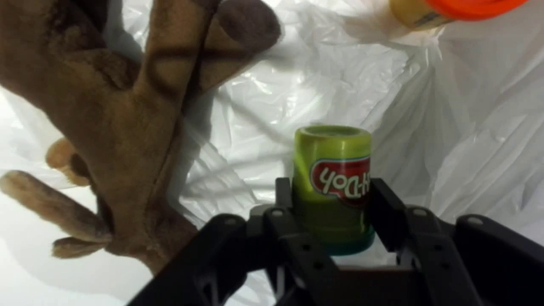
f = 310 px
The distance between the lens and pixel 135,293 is 290 mm.
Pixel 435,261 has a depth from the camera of 90 mm.
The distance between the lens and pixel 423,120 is 190 mm.
